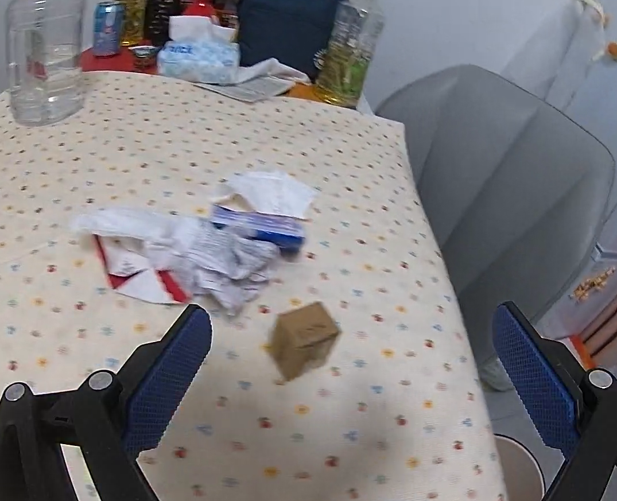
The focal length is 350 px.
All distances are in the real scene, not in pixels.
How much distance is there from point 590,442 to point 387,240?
309mm

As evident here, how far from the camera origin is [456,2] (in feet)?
2.54

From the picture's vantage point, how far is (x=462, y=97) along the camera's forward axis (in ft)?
1.87

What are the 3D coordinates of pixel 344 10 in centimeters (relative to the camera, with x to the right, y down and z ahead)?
(5.0, -39.5, 48.4)

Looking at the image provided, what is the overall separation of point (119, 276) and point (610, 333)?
62.12 inches

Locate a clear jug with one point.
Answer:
(41, 51)

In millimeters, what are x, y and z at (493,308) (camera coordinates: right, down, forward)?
(296, 102, 513)

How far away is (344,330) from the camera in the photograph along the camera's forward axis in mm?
261

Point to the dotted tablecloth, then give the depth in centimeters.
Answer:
(62, 163), 31.1 centimeters

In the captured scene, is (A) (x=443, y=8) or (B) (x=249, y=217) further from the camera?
(A) (x=443, y=8)

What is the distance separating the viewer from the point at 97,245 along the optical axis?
230 mm

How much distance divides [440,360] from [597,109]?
102.1 cm

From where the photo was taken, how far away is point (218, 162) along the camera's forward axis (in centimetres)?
37.6

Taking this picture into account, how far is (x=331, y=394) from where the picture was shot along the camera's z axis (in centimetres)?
22.1

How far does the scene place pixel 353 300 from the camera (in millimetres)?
284

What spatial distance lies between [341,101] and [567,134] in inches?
16.08

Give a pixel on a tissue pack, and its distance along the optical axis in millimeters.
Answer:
(197,59), 489 millimeters

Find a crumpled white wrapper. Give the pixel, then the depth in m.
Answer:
[229,263], 0.215 m

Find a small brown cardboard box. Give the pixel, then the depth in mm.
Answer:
(306,340), 196 mm

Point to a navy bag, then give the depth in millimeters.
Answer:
(287, 18), 545 millimeters

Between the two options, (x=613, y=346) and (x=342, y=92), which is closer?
(x=342, y=92)

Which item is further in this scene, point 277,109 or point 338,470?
point 277,109

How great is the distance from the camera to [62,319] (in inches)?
8.02
